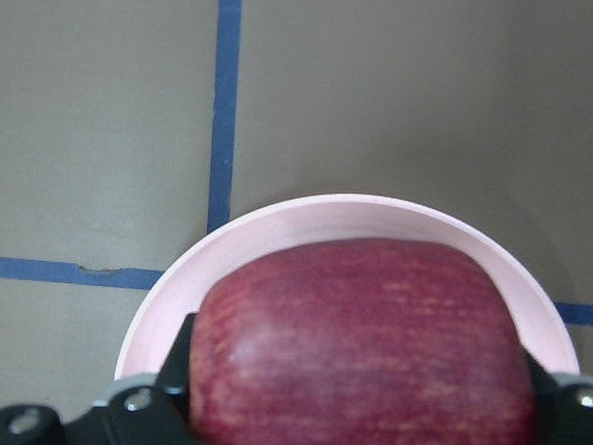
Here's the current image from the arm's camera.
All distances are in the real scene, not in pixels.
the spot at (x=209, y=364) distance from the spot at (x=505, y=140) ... 0.178 metres
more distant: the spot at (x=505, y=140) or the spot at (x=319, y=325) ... The spot at (x=505, y=140)
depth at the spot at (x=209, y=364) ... 0.112 metres
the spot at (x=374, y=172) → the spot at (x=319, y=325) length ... 0.145 metres
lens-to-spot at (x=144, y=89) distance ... 0.242 metres
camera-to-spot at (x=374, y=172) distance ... 0.244 metres
